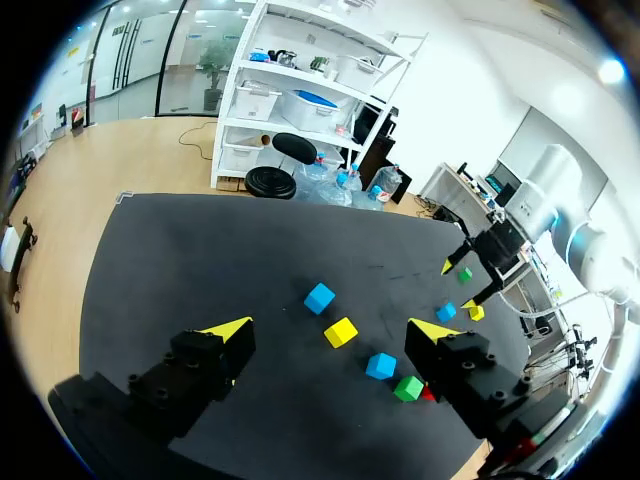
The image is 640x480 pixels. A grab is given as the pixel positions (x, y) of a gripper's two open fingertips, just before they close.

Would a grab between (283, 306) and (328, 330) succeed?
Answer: No

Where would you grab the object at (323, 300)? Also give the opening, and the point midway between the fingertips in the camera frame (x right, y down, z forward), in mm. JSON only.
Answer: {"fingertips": [[303, 291], [329, 313]], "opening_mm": 51, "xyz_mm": [-19, 87, 307]}

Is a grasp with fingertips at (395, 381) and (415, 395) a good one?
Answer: Yes

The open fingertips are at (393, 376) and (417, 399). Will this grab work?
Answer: Yes

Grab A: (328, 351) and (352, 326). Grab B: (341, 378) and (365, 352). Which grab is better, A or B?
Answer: A

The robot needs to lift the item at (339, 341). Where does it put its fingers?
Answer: [[324, 315], [349, 355]]

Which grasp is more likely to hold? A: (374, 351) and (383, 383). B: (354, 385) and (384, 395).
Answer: A

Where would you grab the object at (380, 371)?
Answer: [[364, 357], [389, 378]]

